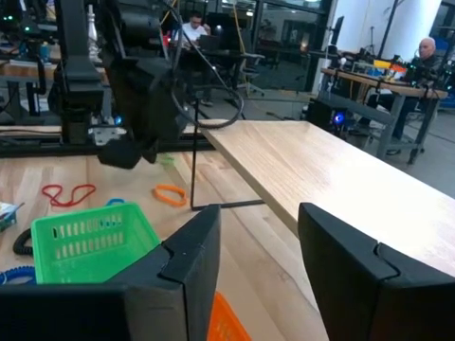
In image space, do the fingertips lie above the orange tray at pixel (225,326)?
Yes.
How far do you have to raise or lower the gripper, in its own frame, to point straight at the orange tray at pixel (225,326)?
15.8 cm down.
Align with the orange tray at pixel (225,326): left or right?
Left.
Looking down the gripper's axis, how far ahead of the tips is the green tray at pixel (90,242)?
21.2 cm.
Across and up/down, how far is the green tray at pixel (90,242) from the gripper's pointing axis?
18.4 cm to the left, 15.2 cm down.
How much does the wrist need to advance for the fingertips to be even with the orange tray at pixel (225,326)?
9.8 cm.
